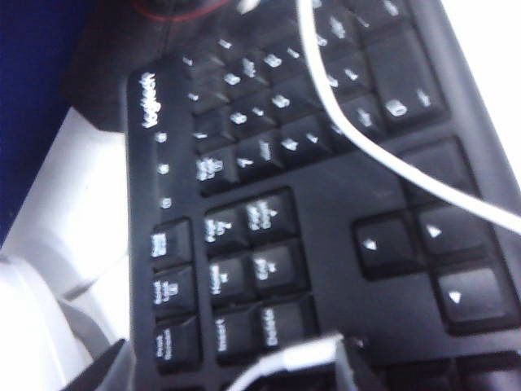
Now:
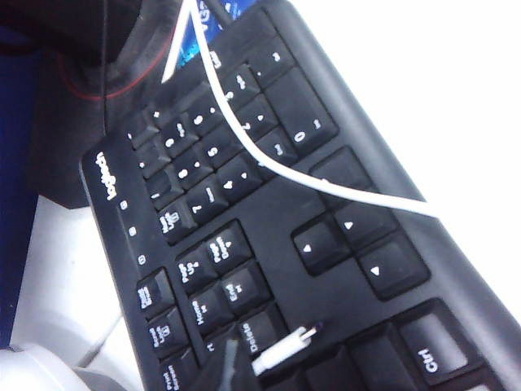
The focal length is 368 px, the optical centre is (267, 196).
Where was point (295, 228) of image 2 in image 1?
[360, 217]
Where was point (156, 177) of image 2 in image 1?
[207, 116]
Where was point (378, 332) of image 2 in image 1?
[436, 371]
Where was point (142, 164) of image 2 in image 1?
[194, 98]
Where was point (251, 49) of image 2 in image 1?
out of view
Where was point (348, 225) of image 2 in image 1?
[433, 232]
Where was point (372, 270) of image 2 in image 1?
[451, 294]
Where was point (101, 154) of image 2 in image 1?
[151, 76]
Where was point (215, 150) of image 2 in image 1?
[286, 102]
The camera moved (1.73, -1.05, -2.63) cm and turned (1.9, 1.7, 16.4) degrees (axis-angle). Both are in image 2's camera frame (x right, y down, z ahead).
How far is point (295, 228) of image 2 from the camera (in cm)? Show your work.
Same point in image 1: (360, 217)
Lens distortion: small
Corrected for the turn = (360, 217) rotated by (-1.9, -1.7, -16.4) degrees = (353, 203)
Disparity in x = 353 - 295 = 58 px
Pixels from centre = 353 - 267 = 86 px
Depth = (focal length * move right - pixels from centre * move ahead) / disparity = (368 * 1.73 - 86 * (-2.63)) / 58 = (636.64 - (-226.18)) / 58 = 862.82 / 58 = 14.9 cm
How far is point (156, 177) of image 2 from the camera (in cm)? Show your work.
Same point in image 1: (207, 116)
Lens distortion: small
Corrected for the turn = (207, 116) rotated by (-1.9, -1.7, -16.4) degrees = (178, 150)
Disparity in y = 150 - 177 = -27 px
Pixels from centre = 150 - 196 = -46 px
Depth = (focal length * move down - pixels from centre * move ahead) / disparity = (368 * (-1.05) - (-46) * (-2.63)) / (-27) = (-386.4 - 120.98) / (-27) = -507.38 / (-27) = 18.8 cm
